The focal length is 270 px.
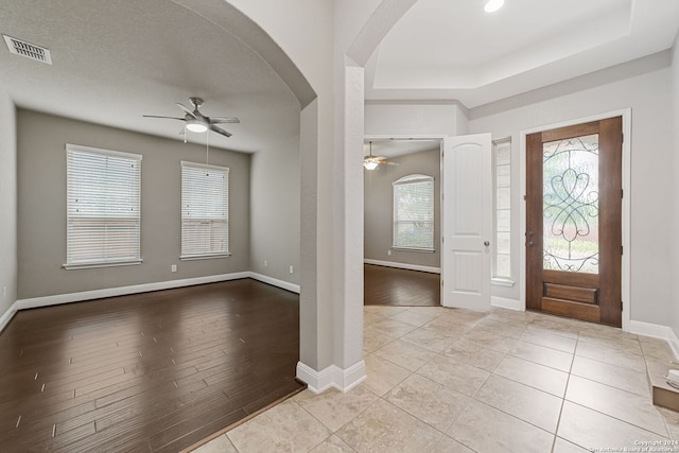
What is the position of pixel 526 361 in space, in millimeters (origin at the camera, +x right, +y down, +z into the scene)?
(1627, 1171, 2355)

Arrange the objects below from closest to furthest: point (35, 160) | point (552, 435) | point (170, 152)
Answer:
point (552, 435)
point (35, 160)
point (170, 152)

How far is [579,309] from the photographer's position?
3.30 metres

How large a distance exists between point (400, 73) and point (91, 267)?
5602mm

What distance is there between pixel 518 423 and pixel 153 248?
572 cm

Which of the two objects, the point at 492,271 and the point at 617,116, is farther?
the point at 492,271

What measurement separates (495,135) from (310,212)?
11.1ft

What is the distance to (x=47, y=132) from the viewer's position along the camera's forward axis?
406 centimetres

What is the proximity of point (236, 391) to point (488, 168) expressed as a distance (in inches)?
148

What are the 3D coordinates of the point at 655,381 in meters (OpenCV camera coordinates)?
(2.15, 1.05, 1.85)

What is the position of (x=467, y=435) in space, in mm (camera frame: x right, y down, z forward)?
(721, 1179, 1529)

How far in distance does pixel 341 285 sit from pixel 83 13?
114 inches

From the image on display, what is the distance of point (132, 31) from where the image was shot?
2.29 meters

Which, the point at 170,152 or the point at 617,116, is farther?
the point at 170,152

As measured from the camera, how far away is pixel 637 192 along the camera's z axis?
2.93m

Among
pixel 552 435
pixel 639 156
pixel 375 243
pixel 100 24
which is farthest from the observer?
pixel 375 243

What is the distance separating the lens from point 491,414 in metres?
1.70

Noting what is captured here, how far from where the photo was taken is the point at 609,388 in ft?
6.40

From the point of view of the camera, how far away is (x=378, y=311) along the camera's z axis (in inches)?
149

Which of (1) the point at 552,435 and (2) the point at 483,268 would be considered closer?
(1) the point at 552,435

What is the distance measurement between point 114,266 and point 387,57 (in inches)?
212

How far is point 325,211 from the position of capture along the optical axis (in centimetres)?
199

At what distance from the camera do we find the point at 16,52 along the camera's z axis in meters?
2.53
